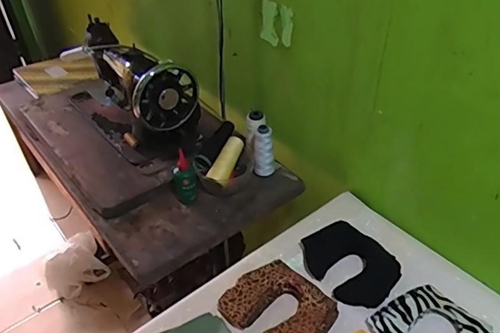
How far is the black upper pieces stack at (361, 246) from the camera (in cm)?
75.8
